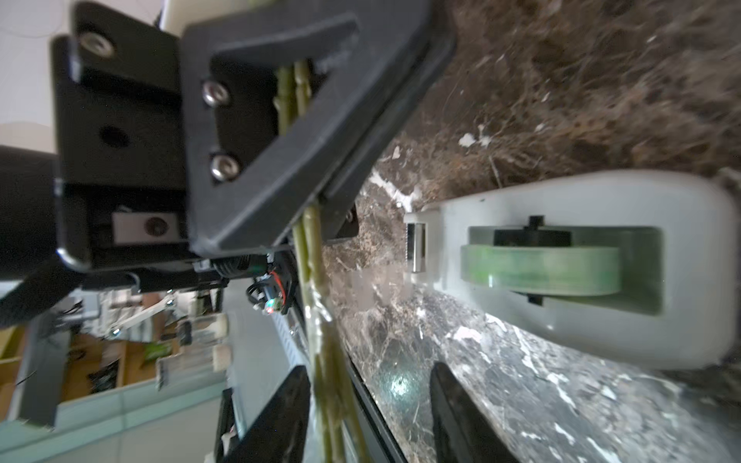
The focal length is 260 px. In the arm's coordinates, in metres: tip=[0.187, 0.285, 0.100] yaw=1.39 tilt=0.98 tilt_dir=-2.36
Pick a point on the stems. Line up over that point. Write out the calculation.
Stems: pixel (324, 380)
Where the gripper would land: (491, 326)
Gap right in the picture ≈ 0.006 m (as if seen from straight overhead; perspective puts the point's pixel left of the landing spot)
Gap up in the picture ≈ 0.009 m (as if seen from straight overhead; perspective puts the point's pixel below the landing spot)
Picture right, in the arm's axes = (cos(yaw), sin(yaw)) = (cos(1.39), sin(1.39)) = (0.180, 0.984)
Picture up, in the arm's axes = (-sin(yaw), cos(yaw)) = (-0.984, 0.180)
Move = gap right × picture right + gap up × picture up = 0.006 × (0.180, 0.984) + 0.009 × (-0.984, 0.180) = (-0.008, 0.008) m
Target = tip + move = (0.187, 0.285) + (-0.008, 0.008) = (0.179, 0.293) m
Distance to move = √((-0.008)² + 0.008²) = 0.011 m
Lined up before the move (within 0.02 m)? 0.011 < 0.02, so yes
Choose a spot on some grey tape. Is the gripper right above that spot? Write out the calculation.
Grey tape: pixel (561, 261)
Where the gripper would land: (491, 326)
Gap right in the picture ≈ 0.048 m
Gap up in the picture ≈ 0.041 m
Picture right, in the arm's axes = (cos(yaw), sin(yaw)) = (cos(1.39), sin(1.39)) = (0.180, 0.984)
Picture up, in the arm's axes = (-sin(yaw), cos(yaw)) = (-0.984, 0.180)
Move = gap right × picture right + gap up × picture up = 0.048 × (0.180, 0.984) + 0.041 × (-0.984, 0.180) = (-0.032, 0.055) m
Target = tip + move = (0.187, 0.285) + (-0.032, 0.055) = (0.155, 0.340) m
Distance to move = √((-0.032)² + 0.055²) = 0.064 m
Lined up (within 0.02 m)? 0.064 ≥ 0.02, so no
